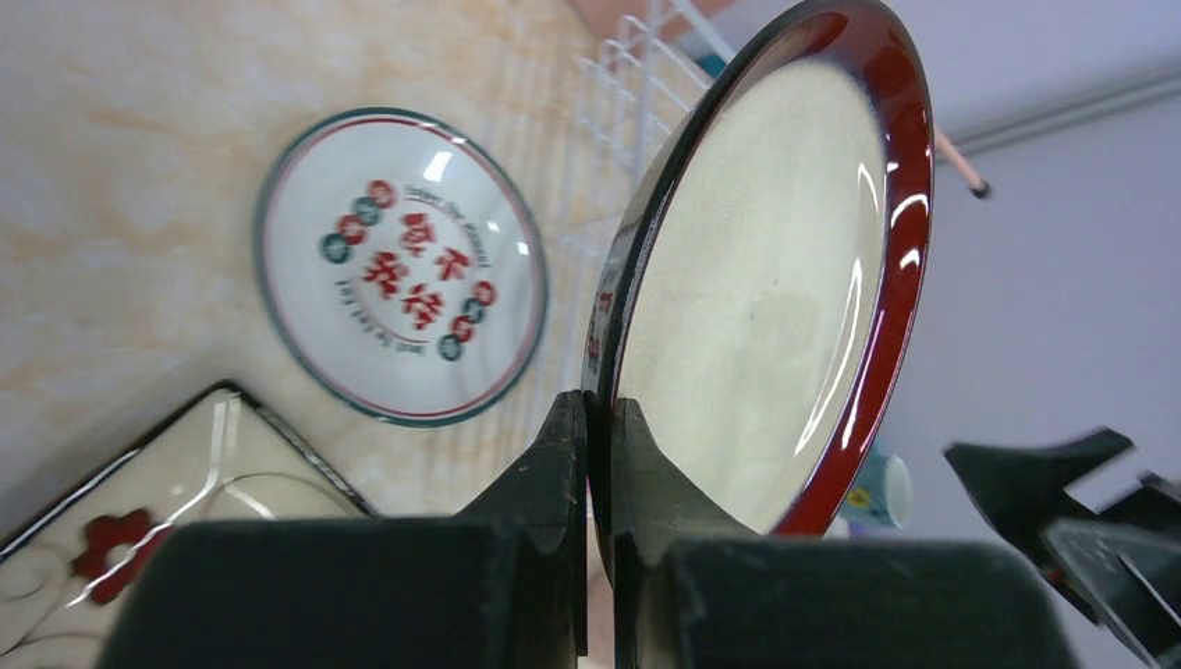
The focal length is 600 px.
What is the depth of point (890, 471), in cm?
69.6
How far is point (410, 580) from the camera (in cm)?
3.1
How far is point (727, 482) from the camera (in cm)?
21.6
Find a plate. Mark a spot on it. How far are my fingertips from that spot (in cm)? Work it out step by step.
Where the fingertips would meet: at (600, 413), depth ≈ 14.9 cm
Plate: at (400, 244), depth ≈ 39.1 cm
Forward = object depth − fingertip depth = 39.1 − 14.9 = 24.2 cm
Right of the fingertips ≈ -13.0 cm
Down from the fingertips ≈ -7.8 cm
Straight-line distance = √(forward² + right² + down²) = √(24.2² + (-13.0)² + (-7.8)²) = 28.6 cm
